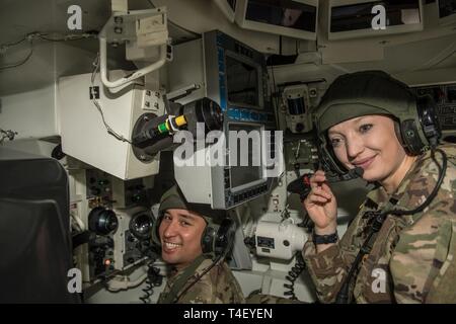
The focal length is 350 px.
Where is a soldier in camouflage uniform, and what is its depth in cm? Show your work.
Position in the image: (191, 255)
Endpoints: (166, 191), (211, 303)
Apparent size = √((211 − 166)² + (303 − 191)²) = 121 px
Actual size ≈ 33.4 cm
Distance = focal length × actual size / apparent size = 350 × 33.4 / 121 = 96.6 cm
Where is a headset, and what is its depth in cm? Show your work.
Position in the image: (404, 118)
Endpoints: (314, 127), (436, 114)
Apparent size = √((436 − 314)² + (127 − 114)²) = 123 px
Actual size ≈ 25.6 cm
Distance = focal length × actual size / apparent size = 350 × 25.6 / 123 = 72.8 cm
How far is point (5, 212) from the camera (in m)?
0.506
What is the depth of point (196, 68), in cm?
89.0
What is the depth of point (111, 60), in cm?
99.7
